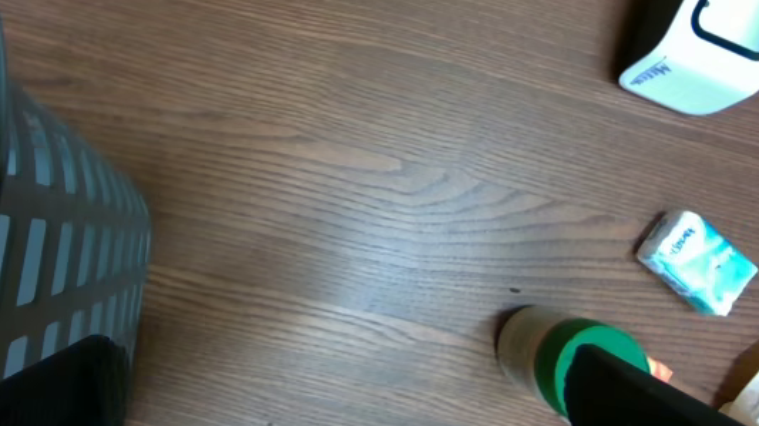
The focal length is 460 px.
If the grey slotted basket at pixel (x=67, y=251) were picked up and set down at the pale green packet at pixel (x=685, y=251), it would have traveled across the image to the right.
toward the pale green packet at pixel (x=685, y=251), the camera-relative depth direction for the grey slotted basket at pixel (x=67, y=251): farther
